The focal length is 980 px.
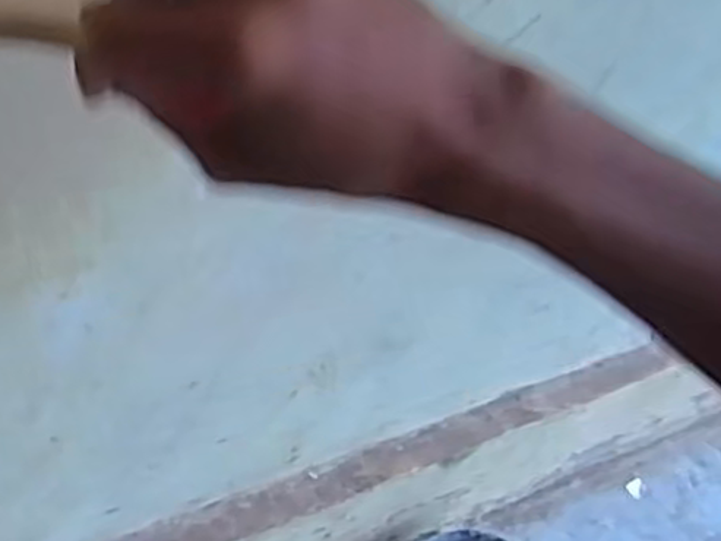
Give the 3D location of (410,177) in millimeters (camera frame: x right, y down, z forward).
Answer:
(14, -28, 325)

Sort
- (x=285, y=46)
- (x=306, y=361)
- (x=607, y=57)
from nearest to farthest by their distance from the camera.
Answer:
(x=285, y=46) → (x=607, y=57) → (x=306, y=361)

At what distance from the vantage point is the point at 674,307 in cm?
36.2

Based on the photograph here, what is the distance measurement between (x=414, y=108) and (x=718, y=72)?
574 millimetres

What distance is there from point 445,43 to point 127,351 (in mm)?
407

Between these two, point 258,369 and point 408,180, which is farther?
point 258,369

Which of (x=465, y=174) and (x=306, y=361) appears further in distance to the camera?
(x=306, y=361)

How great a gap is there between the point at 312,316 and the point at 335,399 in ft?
0.475

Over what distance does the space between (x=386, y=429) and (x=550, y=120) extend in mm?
712

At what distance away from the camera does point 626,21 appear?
0.702m

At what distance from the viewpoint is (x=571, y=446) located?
46.71 inches

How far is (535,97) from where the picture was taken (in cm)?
32.9

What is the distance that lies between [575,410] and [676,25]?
487 millimetres

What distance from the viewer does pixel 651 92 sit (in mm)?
784

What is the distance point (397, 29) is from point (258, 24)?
52 mm

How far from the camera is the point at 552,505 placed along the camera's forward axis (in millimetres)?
1239

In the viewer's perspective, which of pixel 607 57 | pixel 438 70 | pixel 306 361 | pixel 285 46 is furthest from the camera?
pixel 306 361

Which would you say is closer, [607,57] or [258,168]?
[258,168]

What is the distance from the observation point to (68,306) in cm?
59.0

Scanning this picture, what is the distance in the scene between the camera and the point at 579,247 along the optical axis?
13.35 inches

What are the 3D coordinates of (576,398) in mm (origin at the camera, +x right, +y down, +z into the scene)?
(228, 143, 1115)

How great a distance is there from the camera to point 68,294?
584 millimetres

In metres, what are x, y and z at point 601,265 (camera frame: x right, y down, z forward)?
(0.076, 0.000, 0.347)
